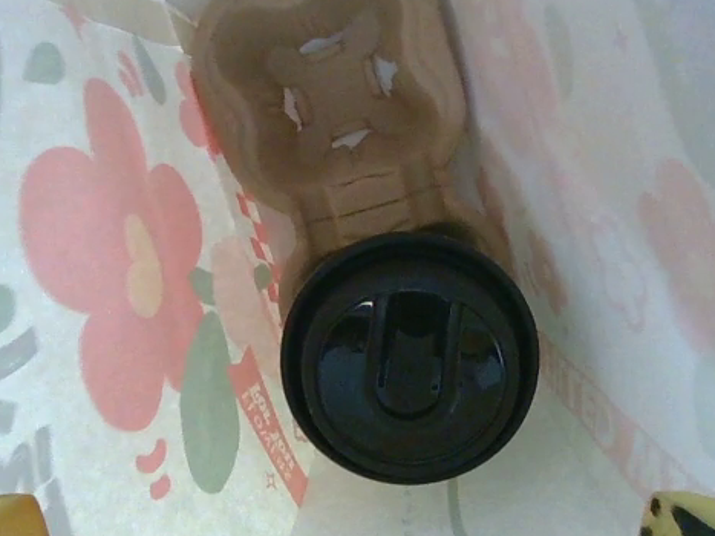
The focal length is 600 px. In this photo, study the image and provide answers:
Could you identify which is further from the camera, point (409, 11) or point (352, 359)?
point (409, 11)

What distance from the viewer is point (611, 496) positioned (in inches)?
7.32

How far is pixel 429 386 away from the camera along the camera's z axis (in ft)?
0.644

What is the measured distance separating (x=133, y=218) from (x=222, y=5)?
0.393 ft

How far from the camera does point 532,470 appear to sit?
0.214 metres

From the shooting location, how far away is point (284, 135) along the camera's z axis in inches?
11.71

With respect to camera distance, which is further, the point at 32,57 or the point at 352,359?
the point at 352,359

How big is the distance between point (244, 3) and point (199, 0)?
0.023m

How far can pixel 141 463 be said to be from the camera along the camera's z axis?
0.490 feet

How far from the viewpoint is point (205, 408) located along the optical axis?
0.632 ft

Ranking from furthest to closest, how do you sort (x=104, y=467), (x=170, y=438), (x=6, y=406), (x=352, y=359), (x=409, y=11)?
1. (x=409, y=11)
2. (x=352, y=359)
3. (x=170, y=438)
4. (x=104, y=467)
5. (x=6, y=406)

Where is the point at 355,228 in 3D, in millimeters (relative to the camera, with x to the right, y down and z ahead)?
(-1, -17, 272)

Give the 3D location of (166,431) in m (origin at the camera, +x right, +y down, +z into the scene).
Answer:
(-0.054, 0.046, 0.165)

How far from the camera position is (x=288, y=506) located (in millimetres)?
228

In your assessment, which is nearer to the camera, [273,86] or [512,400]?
[512,400]

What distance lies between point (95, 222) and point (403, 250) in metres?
0.094

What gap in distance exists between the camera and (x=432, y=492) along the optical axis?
0.223m

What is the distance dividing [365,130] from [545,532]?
20.0cm

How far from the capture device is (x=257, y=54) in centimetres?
27.3

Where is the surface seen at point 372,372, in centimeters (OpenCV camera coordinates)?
(0.5, 3.5, 19.8)

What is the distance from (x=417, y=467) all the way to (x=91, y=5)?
17.7 cm

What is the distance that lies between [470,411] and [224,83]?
0.566 ft

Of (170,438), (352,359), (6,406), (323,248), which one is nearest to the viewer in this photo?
(6,406)
